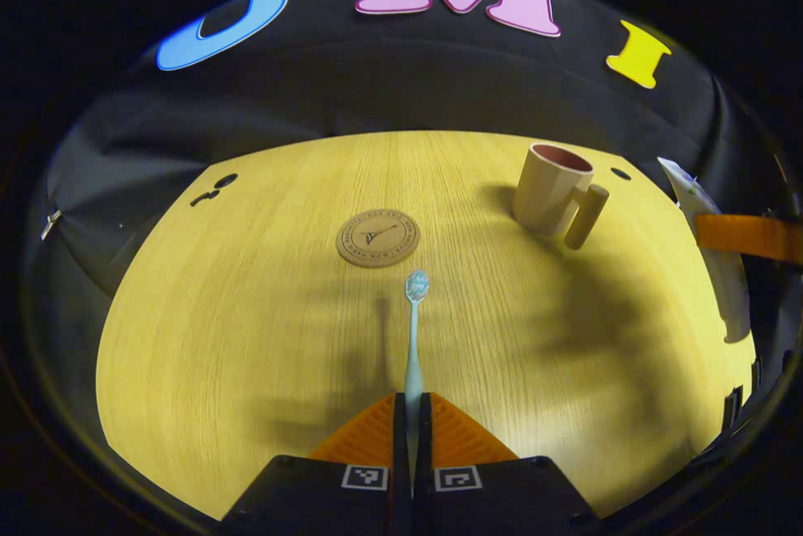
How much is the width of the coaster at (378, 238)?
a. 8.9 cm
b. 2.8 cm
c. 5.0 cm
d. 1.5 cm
a. 8.9 cm
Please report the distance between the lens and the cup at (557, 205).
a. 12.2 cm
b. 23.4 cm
b. 23.4 cm
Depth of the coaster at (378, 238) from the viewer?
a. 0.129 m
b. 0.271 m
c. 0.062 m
b. 0.271 m
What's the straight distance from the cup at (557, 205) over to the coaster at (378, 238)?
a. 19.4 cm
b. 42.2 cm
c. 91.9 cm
a. 19.4 cm
